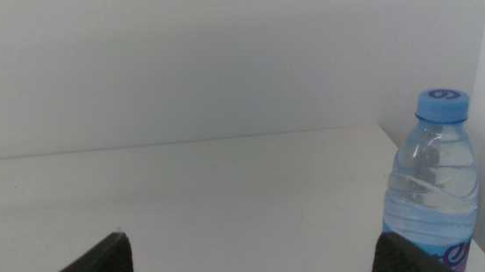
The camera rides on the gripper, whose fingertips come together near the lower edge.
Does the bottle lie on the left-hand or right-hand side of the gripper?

Right

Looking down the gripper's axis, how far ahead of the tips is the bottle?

14.3 centimeters

